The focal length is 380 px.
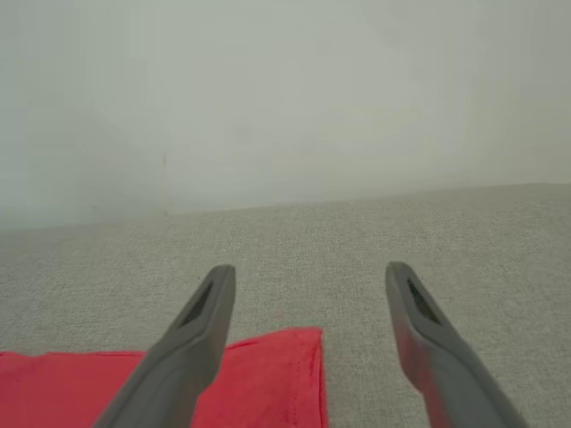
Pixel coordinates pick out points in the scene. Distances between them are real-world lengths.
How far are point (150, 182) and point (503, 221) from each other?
422mm

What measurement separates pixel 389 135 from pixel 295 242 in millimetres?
234

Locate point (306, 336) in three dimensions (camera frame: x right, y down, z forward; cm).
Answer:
(1.2, 6.9, 20.6)

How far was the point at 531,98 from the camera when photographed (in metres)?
0.434

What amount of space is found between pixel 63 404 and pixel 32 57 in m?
0.400

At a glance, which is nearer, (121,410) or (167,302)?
(121,410)

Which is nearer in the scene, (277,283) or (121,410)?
(121,410)

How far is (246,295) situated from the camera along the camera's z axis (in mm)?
260

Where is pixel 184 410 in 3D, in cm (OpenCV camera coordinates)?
(-2.0, 3.9, 7.2)

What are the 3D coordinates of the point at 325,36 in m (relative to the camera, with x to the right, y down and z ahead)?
(0.044, -0.186, 0.421)

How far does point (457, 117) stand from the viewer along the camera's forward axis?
1.482 ft

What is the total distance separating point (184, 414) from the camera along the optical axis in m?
0.071

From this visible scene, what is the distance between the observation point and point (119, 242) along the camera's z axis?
344 mm

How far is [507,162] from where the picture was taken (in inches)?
18.67

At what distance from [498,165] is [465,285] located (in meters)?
0.304

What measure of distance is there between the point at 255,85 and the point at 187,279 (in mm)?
257

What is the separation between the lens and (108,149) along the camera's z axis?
0.501 metres

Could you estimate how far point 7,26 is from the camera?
0.436m

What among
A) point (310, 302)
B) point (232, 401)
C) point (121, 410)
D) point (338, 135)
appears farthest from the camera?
point (338, 135)

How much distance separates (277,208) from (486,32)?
29.2 centimetres

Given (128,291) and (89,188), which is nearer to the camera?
(128,291)

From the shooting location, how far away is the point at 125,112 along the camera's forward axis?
0.475 m

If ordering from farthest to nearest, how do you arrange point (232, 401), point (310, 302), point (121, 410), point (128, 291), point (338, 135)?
point (338, 135) > point (128, 291) > point (310, 302) > point (232, 401) > point (121, 410)
